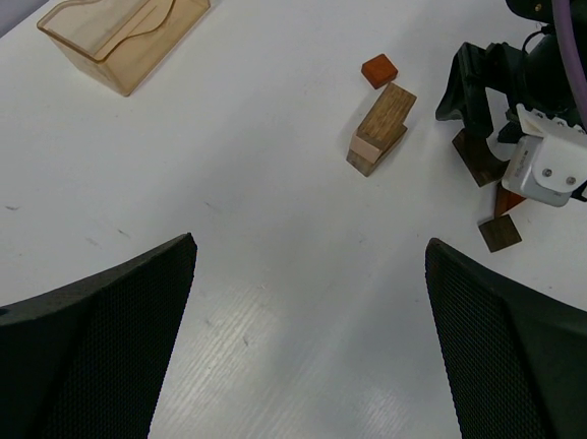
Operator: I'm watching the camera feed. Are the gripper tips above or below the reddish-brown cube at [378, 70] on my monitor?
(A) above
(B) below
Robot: (B)
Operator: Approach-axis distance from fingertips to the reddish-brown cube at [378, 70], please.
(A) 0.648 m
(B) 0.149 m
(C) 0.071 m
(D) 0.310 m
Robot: (D)
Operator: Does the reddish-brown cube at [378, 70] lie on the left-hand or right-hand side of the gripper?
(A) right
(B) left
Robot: (A)
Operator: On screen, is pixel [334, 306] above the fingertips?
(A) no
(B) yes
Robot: (A)
